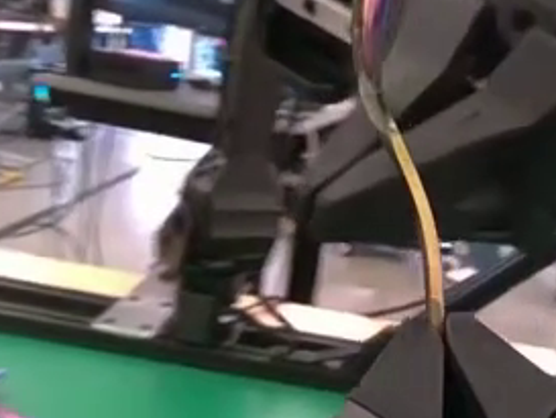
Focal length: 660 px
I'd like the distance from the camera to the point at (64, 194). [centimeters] 405.4 centimeters
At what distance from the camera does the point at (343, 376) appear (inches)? 21.6 inches
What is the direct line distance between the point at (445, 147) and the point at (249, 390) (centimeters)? 42.3 centimeters
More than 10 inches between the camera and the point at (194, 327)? yes
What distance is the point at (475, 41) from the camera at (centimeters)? 17.5 centimeters
